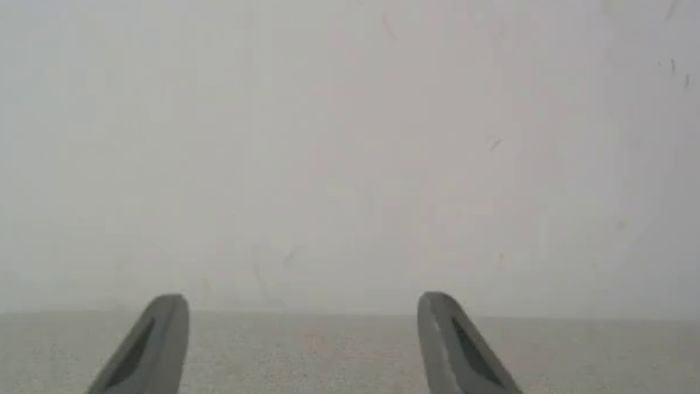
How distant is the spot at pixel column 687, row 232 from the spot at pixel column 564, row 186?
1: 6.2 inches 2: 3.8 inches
1
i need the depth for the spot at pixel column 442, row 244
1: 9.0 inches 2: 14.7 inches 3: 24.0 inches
3
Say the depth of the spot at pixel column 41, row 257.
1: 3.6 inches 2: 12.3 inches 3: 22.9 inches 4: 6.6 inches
3
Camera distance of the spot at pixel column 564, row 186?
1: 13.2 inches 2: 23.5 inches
2
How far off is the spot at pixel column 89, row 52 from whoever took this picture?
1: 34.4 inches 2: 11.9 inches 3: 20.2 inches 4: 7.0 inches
3
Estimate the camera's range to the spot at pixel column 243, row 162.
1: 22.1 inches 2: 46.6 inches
1
